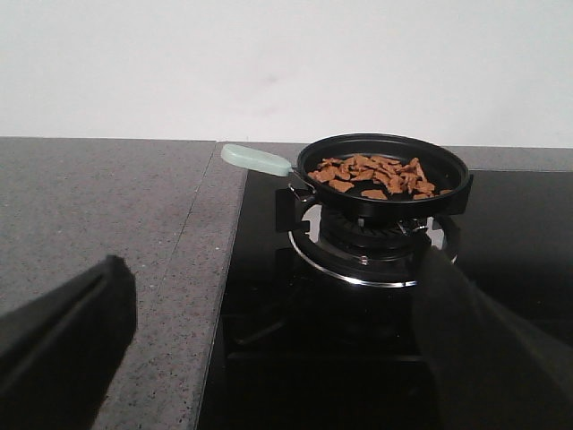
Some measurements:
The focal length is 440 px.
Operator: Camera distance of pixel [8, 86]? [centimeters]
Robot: It's 67.1 cm away.
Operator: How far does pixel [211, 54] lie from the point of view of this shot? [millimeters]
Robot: 648 mm, roughly.
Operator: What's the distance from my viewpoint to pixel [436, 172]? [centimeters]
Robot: 46.2 cm from the camera.
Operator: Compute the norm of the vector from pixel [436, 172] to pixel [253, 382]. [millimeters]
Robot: Straight line: 281 mm.
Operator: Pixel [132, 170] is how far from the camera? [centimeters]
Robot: Close to 61.0 cm.
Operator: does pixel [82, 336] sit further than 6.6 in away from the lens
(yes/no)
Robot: no
